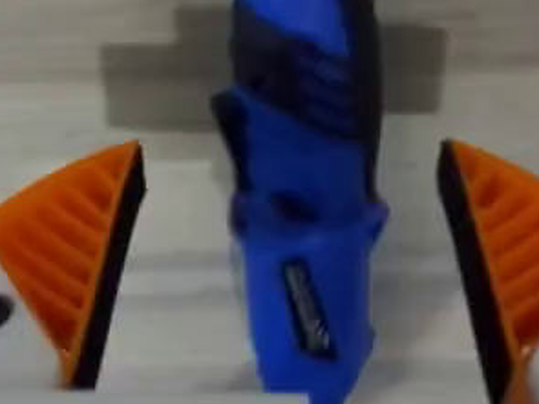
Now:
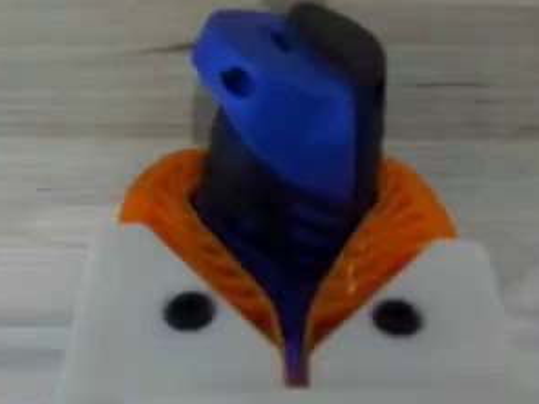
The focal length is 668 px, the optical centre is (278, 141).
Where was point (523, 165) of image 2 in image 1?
[515, 95]
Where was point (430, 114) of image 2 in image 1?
[426, 47]
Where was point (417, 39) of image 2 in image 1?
out of view
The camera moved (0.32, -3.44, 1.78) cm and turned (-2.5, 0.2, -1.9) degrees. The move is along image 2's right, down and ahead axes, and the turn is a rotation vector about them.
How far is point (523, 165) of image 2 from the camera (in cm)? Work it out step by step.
In image 1: (515, 95)
Lens distortion: small
Corrected for the turn = (515, 95) rotated by (2.5, -0.2, 1.9) degrees = (515, 74)
Parallax in y = 74 - 165 = -91 px
Pixels from centre = 74 - 141 = -67 px
Depth = (focal length · move down - pixels from centre · move ahead) / parallax = (668 · (-3.44) - (-67) · 1.78) / (-91) = (-2297.92 - (-119.26)) / (-91) = -2178.66 / (-91) = 23.9 cm
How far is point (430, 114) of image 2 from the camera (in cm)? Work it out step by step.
In image 1: (426, 47)
Lens distortion: small
Corrected for the turn = (426, 47) rotated by (2.5, -0.2, 1.9) degrees = (428, 22)
Parallax in y = 22 - 114 = -92 px
Pixels from centre = 22 - 141 = -119 px
Depth = (focal length · move down - pixels from centre · move ahead) / parallax = (668 · (-3.44) - (-119) · 1.78) / (-92) = (-2297.92 - (-211.82)) / (-92) = -2086.1 / (-92) = 22.7 cm
